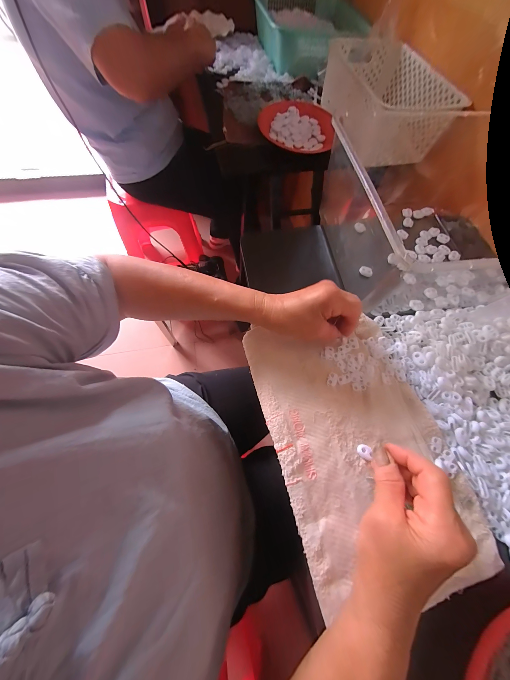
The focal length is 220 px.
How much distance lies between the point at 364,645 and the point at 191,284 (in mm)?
361

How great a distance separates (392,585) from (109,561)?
8.18 inches

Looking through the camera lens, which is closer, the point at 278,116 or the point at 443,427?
the point at 443,427

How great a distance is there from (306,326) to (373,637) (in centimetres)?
26.3

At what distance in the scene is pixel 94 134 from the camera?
599 mm

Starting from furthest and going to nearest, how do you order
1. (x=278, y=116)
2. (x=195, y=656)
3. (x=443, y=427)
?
(x=278, y=116)
(x=443, y=427)
(x=195, y=656)

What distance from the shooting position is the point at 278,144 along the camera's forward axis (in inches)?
20.44

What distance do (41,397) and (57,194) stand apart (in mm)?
1912

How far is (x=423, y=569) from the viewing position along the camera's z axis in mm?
160

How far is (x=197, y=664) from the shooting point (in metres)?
0.180

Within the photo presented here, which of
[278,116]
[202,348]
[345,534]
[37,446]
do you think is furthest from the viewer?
[202,348]

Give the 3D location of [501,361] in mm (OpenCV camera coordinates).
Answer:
(353, 30, 321)

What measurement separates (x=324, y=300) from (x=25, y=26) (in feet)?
2.576

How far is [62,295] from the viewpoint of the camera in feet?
0.689

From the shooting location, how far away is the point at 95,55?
1.302ft

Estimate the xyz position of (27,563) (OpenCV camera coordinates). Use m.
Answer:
(-0.128, 0.126, 0.127)

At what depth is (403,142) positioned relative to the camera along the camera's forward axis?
0.556 meters

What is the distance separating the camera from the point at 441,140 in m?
0.485

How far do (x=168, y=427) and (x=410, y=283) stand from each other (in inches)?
17.30

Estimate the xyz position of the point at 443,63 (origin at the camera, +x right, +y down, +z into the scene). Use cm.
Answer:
(51.5, -75.8, 61.4)

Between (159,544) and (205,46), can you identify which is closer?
(159,544)

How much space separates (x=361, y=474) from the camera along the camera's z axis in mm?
268

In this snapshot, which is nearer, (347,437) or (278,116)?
(347,437)
